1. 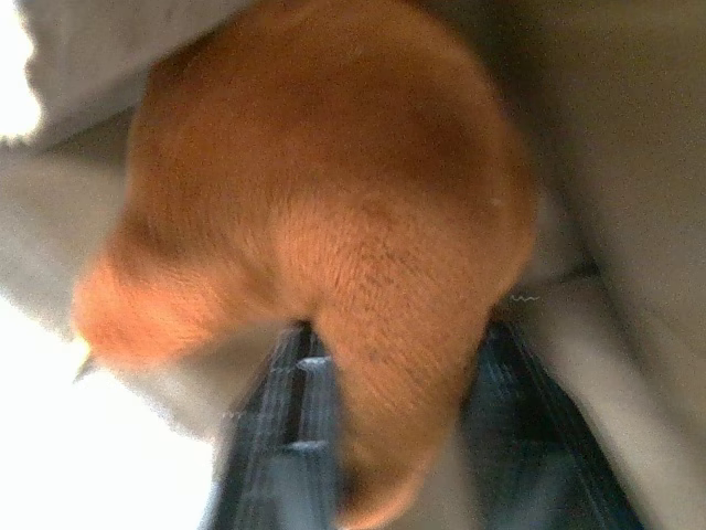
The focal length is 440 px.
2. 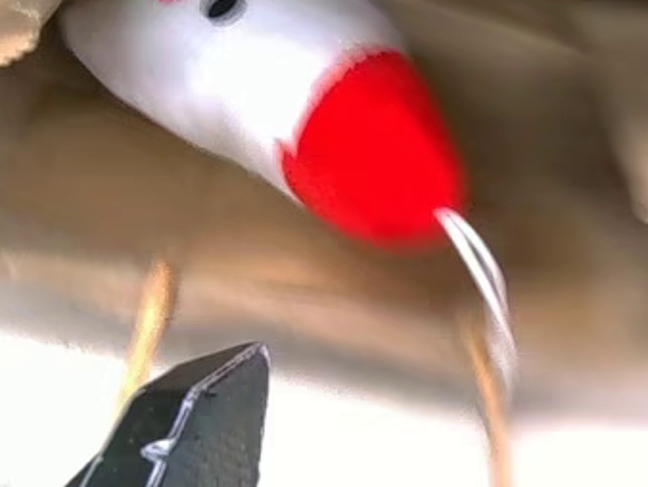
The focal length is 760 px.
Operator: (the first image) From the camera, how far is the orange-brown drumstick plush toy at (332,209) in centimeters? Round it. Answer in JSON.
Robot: {"value_cm": 7}
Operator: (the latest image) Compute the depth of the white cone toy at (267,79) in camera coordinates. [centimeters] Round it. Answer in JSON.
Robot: {"value_cm": 15}
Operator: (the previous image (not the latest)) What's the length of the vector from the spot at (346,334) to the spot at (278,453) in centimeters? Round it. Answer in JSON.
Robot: {"value_cm": 2}
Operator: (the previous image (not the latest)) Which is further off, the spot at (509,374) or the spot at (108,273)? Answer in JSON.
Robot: {"value": "spot at (108,273)"}
